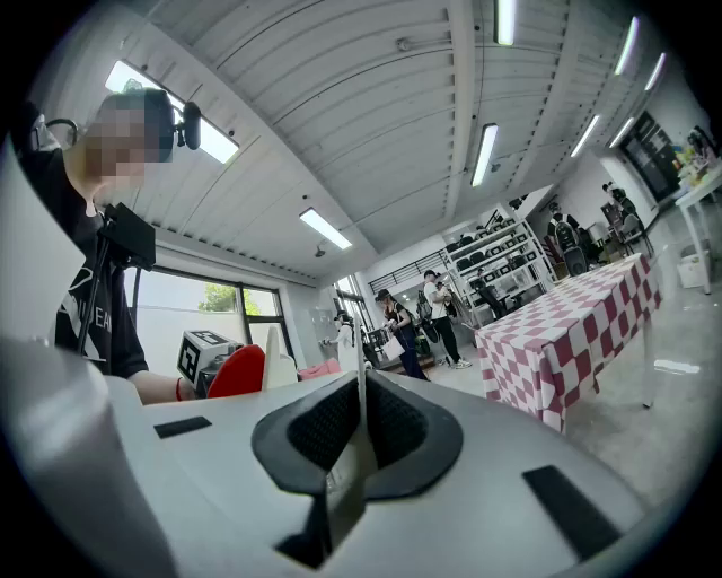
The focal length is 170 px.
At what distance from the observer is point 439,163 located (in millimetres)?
2226

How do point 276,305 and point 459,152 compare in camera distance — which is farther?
point 276,305

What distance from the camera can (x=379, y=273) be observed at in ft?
18.275

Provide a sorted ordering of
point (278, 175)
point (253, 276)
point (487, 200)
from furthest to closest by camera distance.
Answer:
point (487, 200)
point (253, 276)
point (278, 175)

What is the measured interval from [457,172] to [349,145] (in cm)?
185.6

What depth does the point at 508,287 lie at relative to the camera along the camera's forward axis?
353.0cm

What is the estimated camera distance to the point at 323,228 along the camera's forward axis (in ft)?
7.633

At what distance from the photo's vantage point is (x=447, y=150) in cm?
201.0

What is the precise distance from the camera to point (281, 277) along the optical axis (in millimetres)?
3557

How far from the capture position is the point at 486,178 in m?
2.832

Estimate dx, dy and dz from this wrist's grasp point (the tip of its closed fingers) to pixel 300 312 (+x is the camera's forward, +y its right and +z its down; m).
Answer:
(3.531, -1.368, 0.498)

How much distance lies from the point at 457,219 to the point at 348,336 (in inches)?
148.50

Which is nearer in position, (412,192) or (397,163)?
(397,163)

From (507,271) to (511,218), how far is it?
135.5cm

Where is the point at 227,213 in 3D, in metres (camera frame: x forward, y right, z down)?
(1.800, -1.782, -0.967)

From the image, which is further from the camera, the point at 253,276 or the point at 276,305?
the point at 276,305

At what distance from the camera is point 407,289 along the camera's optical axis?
5.225m

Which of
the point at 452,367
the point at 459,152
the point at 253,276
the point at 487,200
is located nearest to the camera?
the point at 459,152

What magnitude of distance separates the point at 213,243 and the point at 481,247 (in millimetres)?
5087

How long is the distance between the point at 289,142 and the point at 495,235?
13.285ft

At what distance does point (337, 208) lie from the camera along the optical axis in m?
2.299

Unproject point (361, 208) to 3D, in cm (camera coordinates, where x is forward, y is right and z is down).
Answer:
(277.5, -1.9, -135.8)

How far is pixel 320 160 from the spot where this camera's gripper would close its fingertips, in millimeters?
2265

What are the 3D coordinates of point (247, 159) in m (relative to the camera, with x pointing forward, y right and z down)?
(1.322, -1.191, -1.322)

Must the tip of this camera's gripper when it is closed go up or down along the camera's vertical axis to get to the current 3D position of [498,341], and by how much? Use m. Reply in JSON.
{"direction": "down", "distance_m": 0.186}

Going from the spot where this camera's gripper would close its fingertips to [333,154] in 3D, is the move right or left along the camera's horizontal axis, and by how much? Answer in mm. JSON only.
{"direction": "left", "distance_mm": 333}

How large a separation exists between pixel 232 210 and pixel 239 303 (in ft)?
5.609
